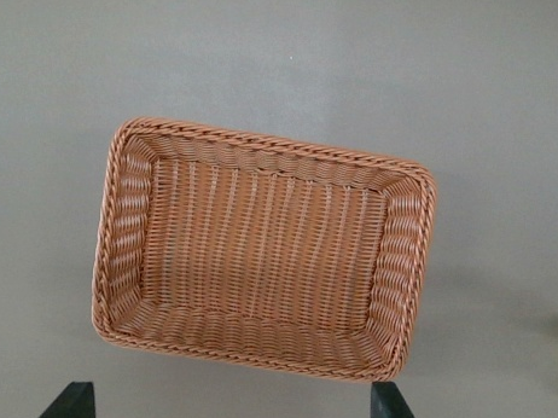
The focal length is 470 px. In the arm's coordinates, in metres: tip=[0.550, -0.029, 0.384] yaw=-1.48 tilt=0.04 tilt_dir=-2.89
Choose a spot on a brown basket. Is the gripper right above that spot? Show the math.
Brown basket: pixel (253, 249)
Where the gripper would land: (252, 225)
Offset right in the picture: about -0.001 m
Offset up in the picture: about -0.028 m
Picture right, in the arm's axes = (cos(yaw), sin(yaw)) = (cos(-1.48), sin(-1.48)) = (0.091, -0.996)
Picture up, in the arm's axes = (-sin(yaw), cos(yaw)) = (0.996, 0.091)
Move = offset right * picture right + offset up * picture up = -0.001 * (0.091, -0.996) + (-0.028) * (0.996, 0.091) = (-0.028, -0.002) m
Goal = tip + move = (0.550, -0.029) + (-0.028, -0.002) = (0.522, -0.031) m
Length of the move = sqrt((-0.028)^2 + (-0.002)^2) = 0.028 m
Lined up (within 0.02 m)? 0.028 >= 0.02, so no
